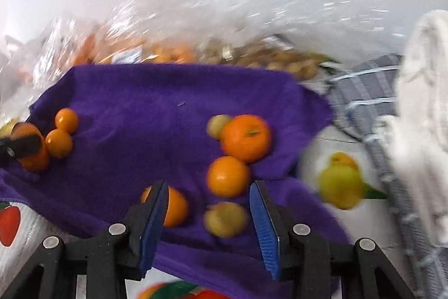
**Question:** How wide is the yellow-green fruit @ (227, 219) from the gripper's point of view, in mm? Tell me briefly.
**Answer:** Close to 32 millimeters.

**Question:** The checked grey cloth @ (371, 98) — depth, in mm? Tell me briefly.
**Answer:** Roughly 201 millimeters from the viewpoint.

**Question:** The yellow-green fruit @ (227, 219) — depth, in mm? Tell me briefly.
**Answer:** 151 millimeters from the camera.

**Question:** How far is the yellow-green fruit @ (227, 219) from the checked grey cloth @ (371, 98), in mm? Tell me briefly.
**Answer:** It comes to 196 millimeters.

